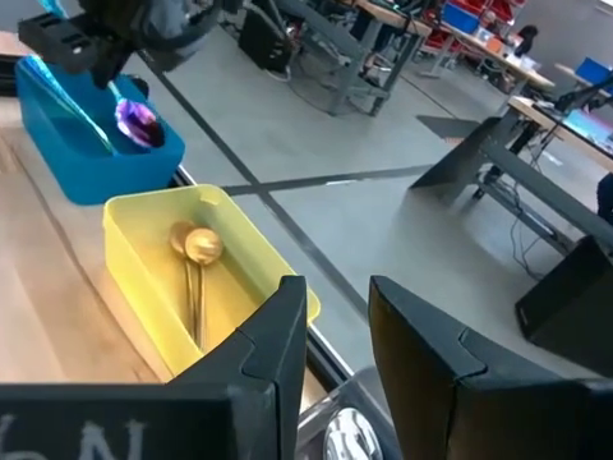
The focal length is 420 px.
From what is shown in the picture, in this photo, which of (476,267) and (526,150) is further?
(526,150)

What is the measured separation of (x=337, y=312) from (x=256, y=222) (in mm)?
561

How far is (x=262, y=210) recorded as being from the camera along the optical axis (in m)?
2.01

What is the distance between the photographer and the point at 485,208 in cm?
317.6

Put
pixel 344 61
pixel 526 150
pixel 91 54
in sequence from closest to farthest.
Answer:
pixel 91 54, pixel 526 150, pixel 344 61

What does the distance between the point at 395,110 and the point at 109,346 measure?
4101mm

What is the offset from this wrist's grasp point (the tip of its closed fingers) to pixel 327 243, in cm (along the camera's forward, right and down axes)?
(192.2, 9.2, 4.6)

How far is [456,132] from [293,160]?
2594 millimetres

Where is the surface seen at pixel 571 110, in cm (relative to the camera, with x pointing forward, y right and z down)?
(261.5, 169.1, -76.2)

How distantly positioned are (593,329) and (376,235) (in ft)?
3.71

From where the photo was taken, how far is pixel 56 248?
1.249 feet

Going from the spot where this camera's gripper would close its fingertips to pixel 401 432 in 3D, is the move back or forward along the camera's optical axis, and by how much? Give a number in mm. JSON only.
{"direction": "back", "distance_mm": 25}

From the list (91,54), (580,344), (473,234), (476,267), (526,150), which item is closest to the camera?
(91,54)

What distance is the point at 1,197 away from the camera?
1.302ft

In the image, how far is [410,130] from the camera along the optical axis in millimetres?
3811

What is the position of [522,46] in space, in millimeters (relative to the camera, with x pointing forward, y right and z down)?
(5219, 2760, -2337)

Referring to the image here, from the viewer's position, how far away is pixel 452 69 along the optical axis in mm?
6211

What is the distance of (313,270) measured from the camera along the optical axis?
184.2cm

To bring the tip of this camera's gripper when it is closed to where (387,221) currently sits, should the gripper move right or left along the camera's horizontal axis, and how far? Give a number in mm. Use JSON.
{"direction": "right", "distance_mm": 466}

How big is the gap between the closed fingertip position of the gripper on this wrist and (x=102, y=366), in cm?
28.3

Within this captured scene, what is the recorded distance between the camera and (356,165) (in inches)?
110.81

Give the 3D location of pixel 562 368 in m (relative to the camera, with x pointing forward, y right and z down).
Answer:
(2.045, 1.270, 0.686)

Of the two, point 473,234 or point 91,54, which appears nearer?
point 91,54

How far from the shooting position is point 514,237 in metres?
2.98

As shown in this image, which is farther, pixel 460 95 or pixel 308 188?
pixel 460 95

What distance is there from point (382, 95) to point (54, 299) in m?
3.56

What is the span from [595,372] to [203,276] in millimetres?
2439
